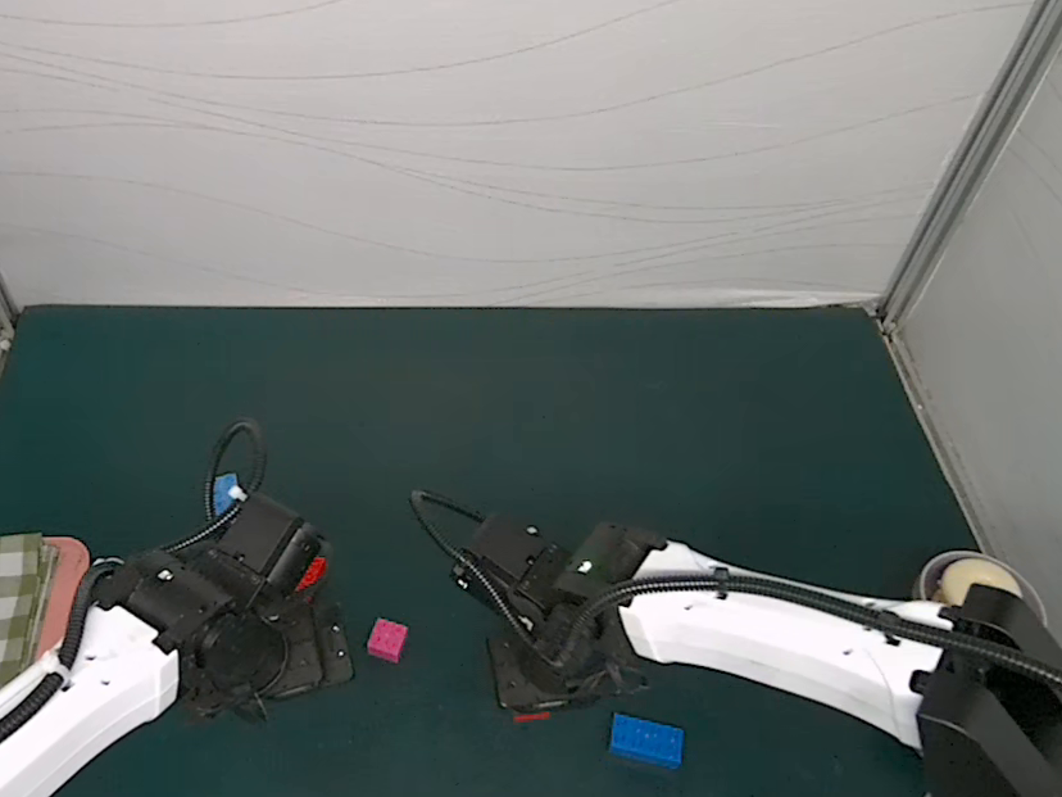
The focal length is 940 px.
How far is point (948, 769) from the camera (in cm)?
45.3
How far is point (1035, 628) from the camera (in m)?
0.48
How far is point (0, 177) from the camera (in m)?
1.09
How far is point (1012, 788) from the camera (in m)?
0.44
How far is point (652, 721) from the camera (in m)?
0.88
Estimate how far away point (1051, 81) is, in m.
0.99
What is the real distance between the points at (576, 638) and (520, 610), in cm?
6.8
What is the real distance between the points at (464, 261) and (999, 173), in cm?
63.2
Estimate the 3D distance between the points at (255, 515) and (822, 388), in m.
0.82
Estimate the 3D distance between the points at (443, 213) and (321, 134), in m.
0.18
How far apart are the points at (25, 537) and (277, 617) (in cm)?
39.3
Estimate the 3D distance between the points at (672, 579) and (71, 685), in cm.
35.9
